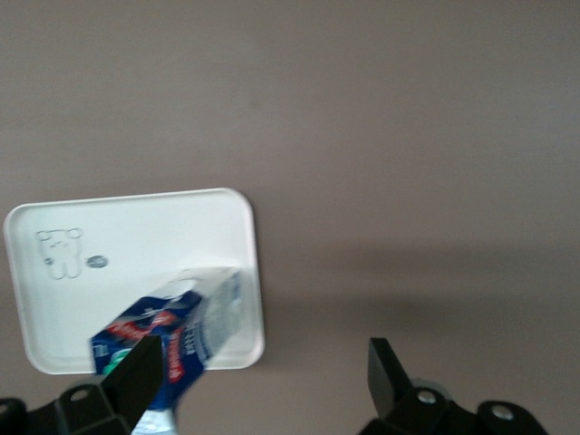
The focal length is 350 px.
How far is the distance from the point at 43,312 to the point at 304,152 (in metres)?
0.39

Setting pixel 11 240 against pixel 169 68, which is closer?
pixel 169 68

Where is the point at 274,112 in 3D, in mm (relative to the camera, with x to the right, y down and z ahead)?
(-21, -121, 398)

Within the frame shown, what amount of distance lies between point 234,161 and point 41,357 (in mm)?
364

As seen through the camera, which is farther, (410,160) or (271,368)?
(271,368)

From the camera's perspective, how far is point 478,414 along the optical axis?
0.322ft

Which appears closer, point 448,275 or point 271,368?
point 448,275

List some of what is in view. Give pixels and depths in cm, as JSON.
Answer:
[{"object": "milk", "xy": [171, 331], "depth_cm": 24.4}]

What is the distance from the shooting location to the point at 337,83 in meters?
0.39

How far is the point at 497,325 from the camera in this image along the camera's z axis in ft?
1.32

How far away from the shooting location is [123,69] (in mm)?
407

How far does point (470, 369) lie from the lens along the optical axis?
412 millimetres

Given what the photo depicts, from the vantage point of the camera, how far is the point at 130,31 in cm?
40.2

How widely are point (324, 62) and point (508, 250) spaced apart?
29.5 cm

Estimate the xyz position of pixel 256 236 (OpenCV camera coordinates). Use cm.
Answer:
(-4.3, 2.0, 41.5)

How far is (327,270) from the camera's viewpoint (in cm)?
41.3

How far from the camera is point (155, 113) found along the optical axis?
410 millimetres

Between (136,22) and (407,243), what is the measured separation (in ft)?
1.32
